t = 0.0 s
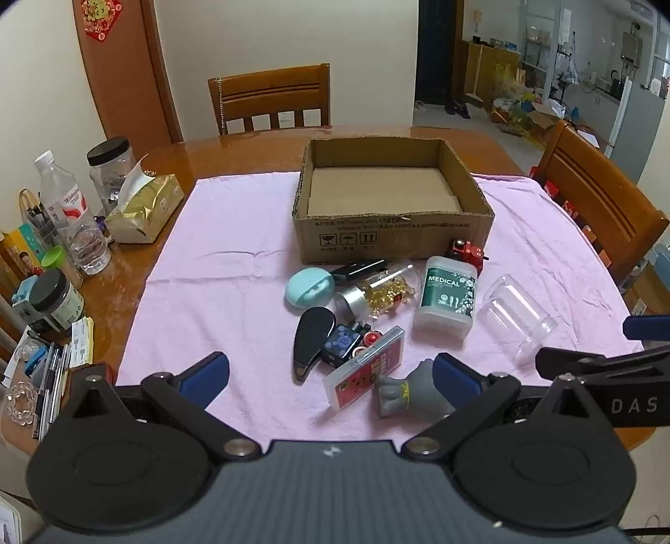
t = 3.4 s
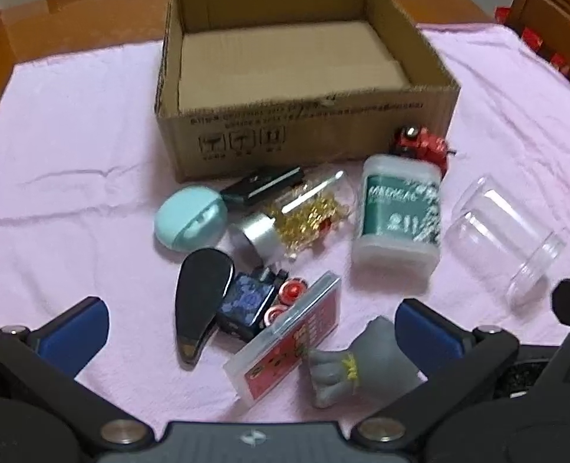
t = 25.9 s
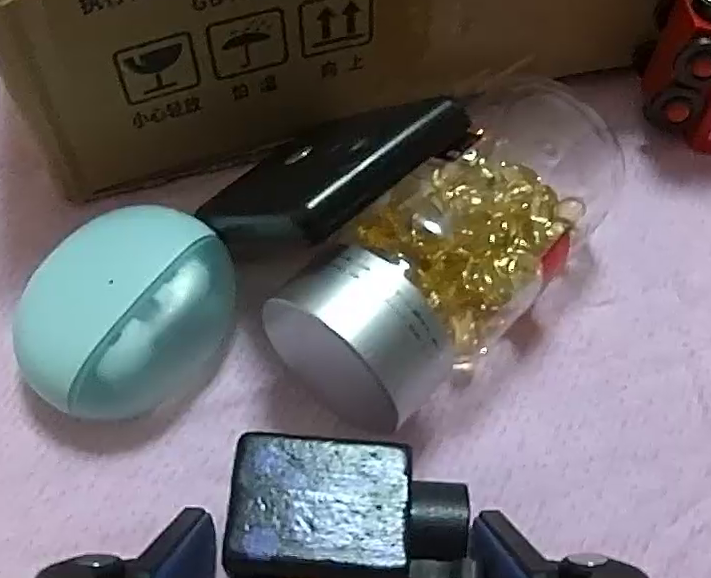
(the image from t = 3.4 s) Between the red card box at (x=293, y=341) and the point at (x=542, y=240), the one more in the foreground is the red card box at (x=293, y=341).
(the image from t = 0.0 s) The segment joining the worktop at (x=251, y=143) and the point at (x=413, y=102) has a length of 1811 mm.
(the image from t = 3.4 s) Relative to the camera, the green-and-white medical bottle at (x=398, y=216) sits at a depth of 307 mm.
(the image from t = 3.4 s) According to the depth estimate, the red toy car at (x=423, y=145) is 337 mm from the camera.
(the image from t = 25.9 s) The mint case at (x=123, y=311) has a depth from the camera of 167 mm.
